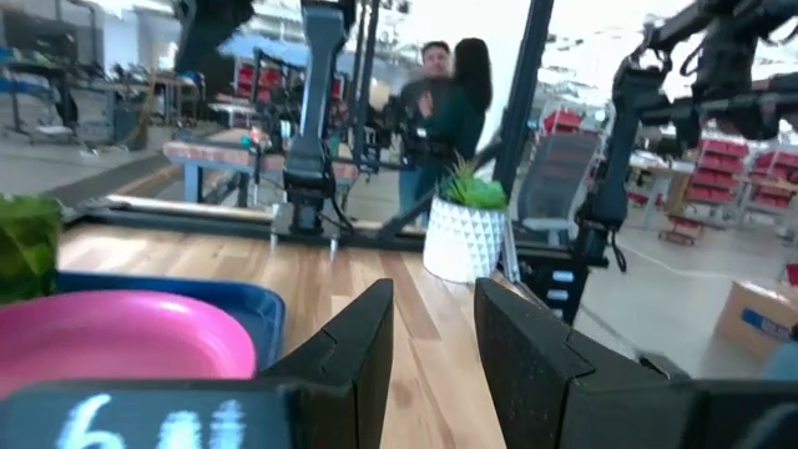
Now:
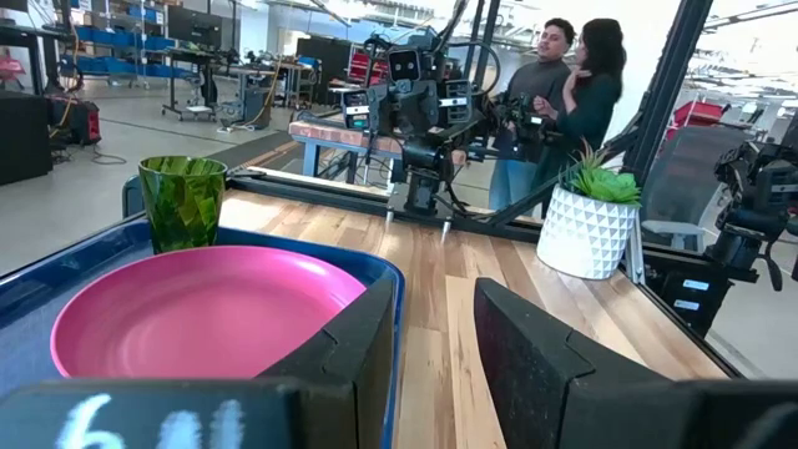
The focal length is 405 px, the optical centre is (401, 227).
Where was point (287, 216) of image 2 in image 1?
[154, 250]
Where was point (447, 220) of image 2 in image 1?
[333, 238]
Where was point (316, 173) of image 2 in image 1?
[200, 197]
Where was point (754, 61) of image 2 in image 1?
[599, 77]
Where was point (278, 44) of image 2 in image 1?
[152, 56]
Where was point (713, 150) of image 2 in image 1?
[576, 153]
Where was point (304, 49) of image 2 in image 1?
[183, 62]
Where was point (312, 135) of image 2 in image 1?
[192, 156]
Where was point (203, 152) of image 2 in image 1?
[62, 180]
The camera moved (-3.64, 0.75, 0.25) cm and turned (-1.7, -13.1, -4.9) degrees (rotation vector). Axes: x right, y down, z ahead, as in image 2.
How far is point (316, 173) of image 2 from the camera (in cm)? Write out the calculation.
Same point in image 1: (200, 197)
Lens distortion: small
Corrected for the turn = (200, 197) rotated by (1.7, 13.1, 4.9) degrees = (308, 176)
Shift in x = 308 − 316 = -8 px, too small to triangulate
Depth by eye ≈ 193.1 cm
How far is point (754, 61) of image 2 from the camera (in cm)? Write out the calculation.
Same point in image 1: (599, 77)
Lens distortion: small
Corrected for the turn = (599, 77) rotated by (1.7, 13.1, 4.9) degrees = (750, 62)
Shift in x = 750 − 754 = -4 px, too small to triangulate
Depth by eye ≈ 373.0 cm
